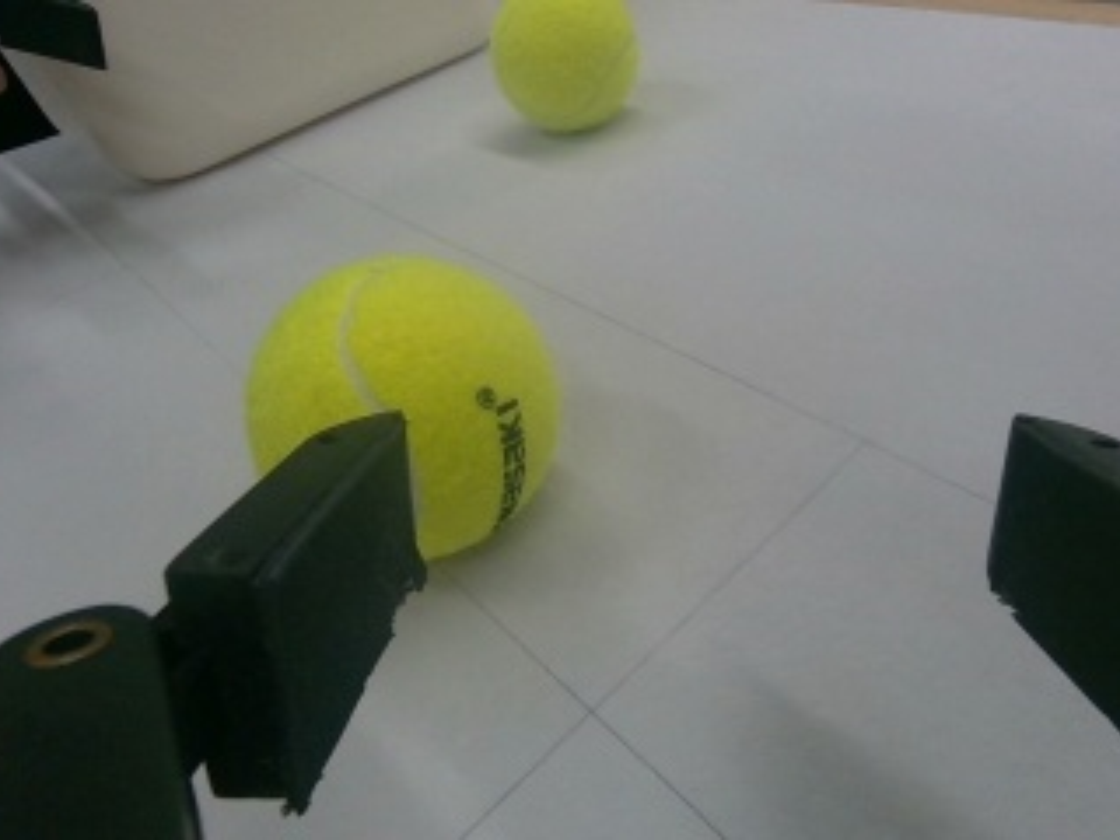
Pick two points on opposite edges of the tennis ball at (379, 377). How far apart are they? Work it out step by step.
Physical size ≈ 6.2 cm
Edges: (276, 323), (547, 467)
Size in pixels = √((547 - 276)² + (467 - 323)²) = 307 px
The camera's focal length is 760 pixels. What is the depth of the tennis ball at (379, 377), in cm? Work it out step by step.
Depth = focal length × physical size / size in pixels = 760 × 6.2 / 307 = 15.3 cm
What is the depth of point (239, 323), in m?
0.274
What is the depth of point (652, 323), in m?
0.237
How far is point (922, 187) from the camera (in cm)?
27.5
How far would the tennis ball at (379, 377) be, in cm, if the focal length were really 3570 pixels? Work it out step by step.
Depth = focal length × physical size / size in pixels = 3570 × 6.2 / 307 = 72.1 cm
